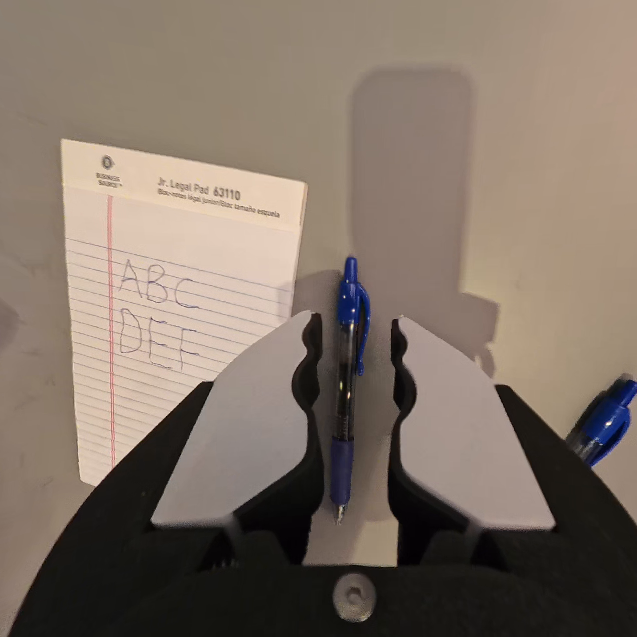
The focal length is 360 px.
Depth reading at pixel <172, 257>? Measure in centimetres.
Looks like 19.5 centimetres.
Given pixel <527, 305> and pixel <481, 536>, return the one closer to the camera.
It's pixel <481, 536>.
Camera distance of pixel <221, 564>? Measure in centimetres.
About 6.0 centimetres.
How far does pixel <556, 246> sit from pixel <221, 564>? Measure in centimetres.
Approximately 15.6 centimetres.
